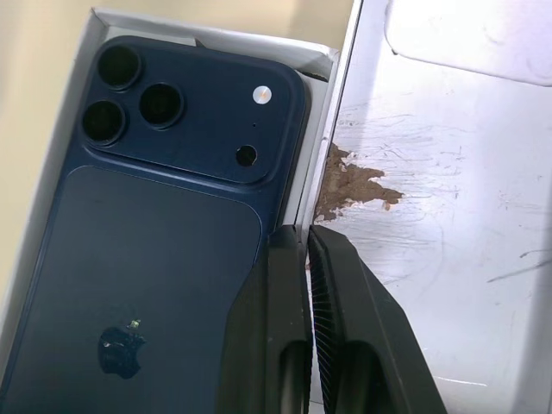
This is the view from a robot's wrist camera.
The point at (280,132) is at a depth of 10.4 cm.
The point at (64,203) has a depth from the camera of 10.7 cm.
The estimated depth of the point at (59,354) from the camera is 10.7 cm.
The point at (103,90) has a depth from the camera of 11.0 cm.
